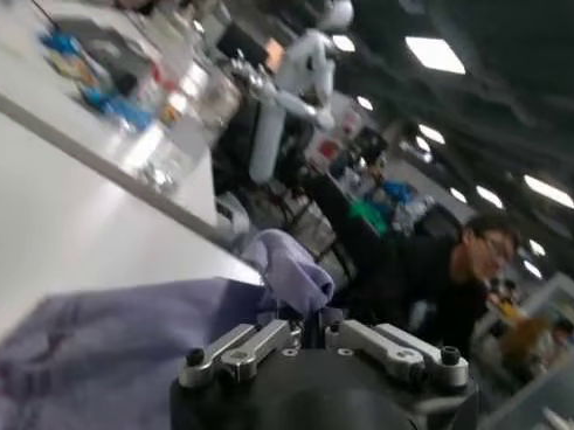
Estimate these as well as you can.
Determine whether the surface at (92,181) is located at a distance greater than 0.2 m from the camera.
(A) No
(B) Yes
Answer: B
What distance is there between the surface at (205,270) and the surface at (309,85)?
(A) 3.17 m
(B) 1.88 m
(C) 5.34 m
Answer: B
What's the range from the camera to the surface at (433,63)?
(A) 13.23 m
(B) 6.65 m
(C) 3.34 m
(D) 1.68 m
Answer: B
